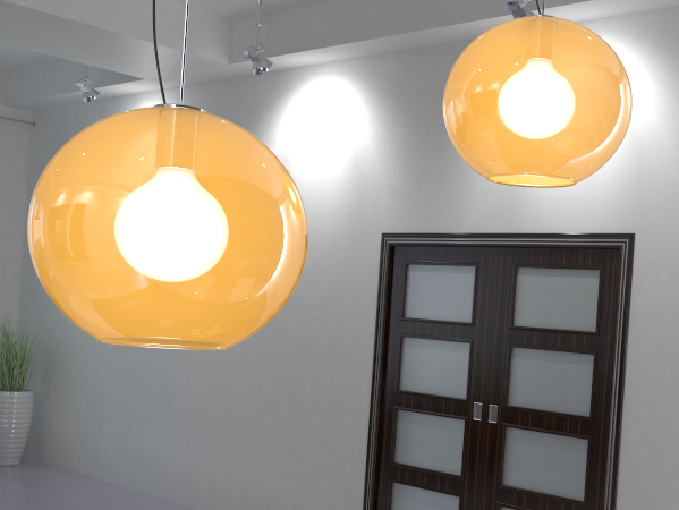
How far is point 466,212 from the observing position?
19.3ft

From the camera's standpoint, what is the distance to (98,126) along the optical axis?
1.26m

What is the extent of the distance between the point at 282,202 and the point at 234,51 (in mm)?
6003

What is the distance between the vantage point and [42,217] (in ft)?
4.01

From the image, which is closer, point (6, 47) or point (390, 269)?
point (390, 269)

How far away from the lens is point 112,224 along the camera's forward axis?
1165 mm

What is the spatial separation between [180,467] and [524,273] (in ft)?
11.1

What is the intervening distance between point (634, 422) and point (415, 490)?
1.57m

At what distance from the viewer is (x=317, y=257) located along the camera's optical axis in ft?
22.1

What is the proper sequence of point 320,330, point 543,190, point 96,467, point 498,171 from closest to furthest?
point 498,171
point 543,190
point 320,330
point 96,467

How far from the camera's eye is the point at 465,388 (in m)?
5.83

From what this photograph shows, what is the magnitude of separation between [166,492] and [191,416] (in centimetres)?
66

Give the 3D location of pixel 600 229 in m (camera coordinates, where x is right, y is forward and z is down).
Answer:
(1.37, 5.25, -0.13)

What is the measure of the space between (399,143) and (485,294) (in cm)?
117

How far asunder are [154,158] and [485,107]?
0.79m

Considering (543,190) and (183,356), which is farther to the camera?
(183,356)

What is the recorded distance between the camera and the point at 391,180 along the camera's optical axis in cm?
633

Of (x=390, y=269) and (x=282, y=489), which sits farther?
(x=282, y=489)

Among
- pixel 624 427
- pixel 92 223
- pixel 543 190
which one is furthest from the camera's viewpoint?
pixel 543 190

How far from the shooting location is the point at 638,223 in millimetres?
5089

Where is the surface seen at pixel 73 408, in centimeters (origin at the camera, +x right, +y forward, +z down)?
(-230, 875, 133)

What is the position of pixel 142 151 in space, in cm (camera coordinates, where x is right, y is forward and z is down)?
(-23, 119, -12)

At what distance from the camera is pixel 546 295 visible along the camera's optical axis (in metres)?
5.49
